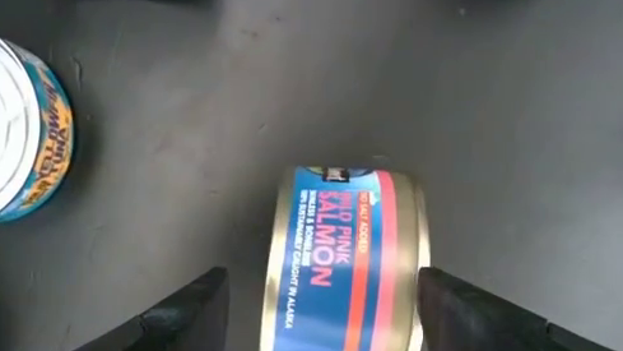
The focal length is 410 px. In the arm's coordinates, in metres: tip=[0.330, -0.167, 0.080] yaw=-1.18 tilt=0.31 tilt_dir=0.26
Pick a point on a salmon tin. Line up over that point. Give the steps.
Salmon tin: pixel (342, 333)
Where the gripper would land: (308, 278)
Gap right in the image ~ 0.010 m
Gap up in the image ~ -0.016 m
Image right, in the arm's axes = (cos(yaw), sin(yaw)) = (cos(-1.18), sin(-1.18)) = (0.381, -0.925)
Image up, in the arm's axes = (-sin(yaw), cos(yaw)) = (0.925, 0.381)
Move = gap right * image right + gap up * image up = 0.010 * (0.381, -0.925) + (-0.016) * (0.925, 0.381) = (-0.011, -0.015) m
Target = tip + move = (0.330, -0.167) + (-0.011, -0.015) = (0.319, -0.182) m
Distance to move = sqrt((-0.011)**2 + (-0.015)**2) = 0.019 m
Lined up to begin with (within 0.02 m)? 0.019 < 0.02, so yes
